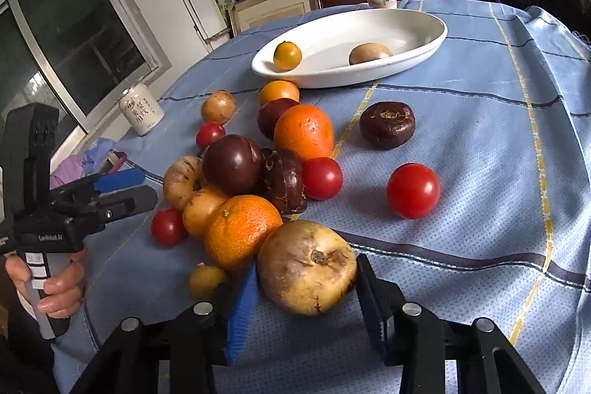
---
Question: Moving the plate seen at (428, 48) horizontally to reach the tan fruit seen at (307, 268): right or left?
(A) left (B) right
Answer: A

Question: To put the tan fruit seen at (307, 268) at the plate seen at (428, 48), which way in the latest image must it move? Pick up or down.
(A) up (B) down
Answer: A

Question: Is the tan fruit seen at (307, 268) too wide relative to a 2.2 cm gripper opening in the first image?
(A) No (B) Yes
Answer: B

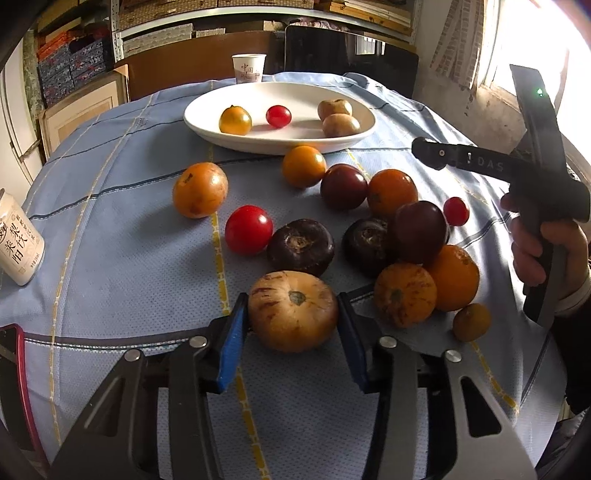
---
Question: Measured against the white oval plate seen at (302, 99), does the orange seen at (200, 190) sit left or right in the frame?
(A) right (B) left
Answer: B

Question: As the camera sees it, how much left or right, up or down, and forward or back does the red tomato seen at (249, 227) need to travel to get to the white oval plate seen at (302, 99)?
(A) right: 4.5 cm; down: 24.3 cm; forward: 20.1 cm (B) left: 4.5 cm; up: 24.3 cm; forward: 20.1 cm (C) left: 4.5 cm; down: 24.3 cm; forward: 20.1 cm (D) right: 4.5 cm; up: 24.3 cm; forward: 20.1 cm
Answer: D

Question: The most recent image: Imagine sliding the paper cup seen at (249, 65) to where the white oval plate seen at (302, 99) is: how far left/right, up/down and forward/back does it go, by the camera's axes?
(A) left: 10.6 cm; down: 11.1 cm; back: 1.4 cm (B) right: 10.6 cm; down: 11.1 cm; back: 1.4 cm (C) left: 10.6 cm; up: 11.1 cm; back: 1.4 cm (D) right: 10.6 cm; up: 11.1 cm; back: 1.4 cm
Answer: B

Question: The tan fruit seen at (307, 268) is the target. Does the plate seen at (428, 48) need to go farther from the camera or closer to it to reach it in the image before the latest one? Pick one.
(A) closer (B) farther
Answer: A

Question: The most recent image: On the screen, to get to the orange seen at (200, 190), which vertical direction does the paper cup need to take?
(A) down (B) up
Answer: A

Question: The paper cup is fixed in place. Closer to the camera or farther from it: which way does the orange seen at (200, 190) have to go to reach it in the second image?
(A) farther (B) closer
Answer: A

